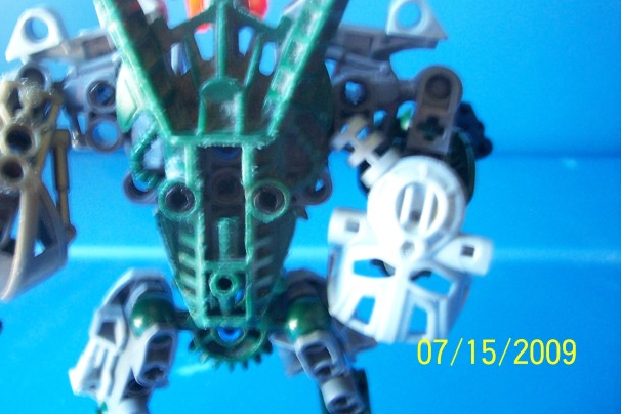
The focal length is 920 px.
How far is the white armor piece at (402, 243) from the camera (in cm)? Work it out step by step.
Opposite edges: (365, 122), (365, 336)
Real span ≈ 4.0 cm
Span in the image = 336 − 122 = 214 px
Distance = focal length × real span ÷ span in the image = 920 × 4.0 ÷ 214 = 17.2 cm
